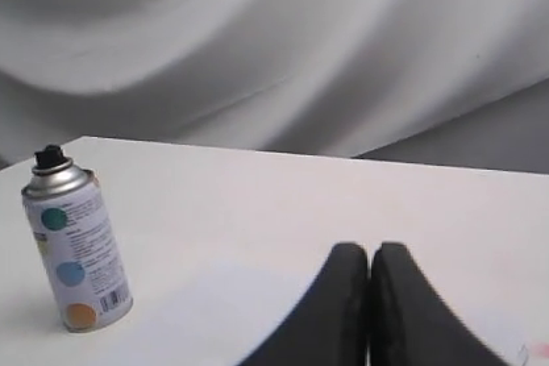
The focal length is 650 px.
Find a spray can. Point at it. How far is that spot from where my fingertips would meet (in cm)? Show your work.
Where the fingertips would meet: at (367, 323), depth ≈ 12.0 cm
Spray can: at (63, 200), depth ≈ 52.5 cm
Forward = object depth - fingertip depth = 52.5 - 12.0 = 40.5 cm
Right of the fingertips ≈ -23.9 cm
Down from the fingertips ≈ 1.4 cm
Total distance = sqrt(forward^2 + right^2 + down^2) = sqrt(40.5^2 + (-23.9)^2 + 1.4^2) = 47.0 cm
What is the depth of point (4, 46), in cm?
147.4
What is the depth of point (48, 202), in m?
0.523
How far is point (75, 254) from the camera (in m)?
0.540
